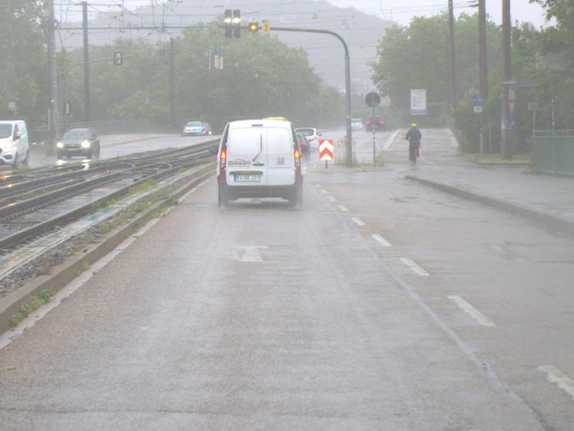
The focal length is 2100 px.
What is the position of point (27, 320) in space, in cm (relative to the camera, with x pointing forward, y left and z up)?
(1647, 203, -82)

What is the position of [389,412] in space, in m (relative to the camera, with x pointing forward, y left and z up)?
(11.48, -0.56, -1.07)

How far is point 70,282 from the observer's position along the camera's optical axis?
19893 millimetres

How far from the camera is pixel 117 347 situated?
14745 mm

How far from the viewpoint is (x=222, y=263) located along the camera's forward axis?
24238 mm

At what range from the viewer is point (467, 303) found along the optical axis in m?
18.8

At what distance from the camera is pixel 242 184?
42.2m

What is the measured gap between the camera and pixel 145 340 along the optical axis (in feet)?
50.5

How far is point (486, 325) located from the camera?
16.8 m

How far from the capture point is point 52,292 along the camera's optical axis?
18.8 metres

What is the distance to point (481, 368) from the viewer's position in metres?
13.7

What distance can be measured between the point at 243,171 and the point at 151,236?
482 inches

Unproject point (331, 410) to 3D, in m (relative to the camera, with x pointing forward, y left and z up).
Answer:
(11.61, -0.25, -1.07)

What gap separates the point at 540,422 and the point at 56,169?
196 feet

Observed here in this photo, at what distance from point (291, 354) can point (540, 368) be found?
1.78 meters
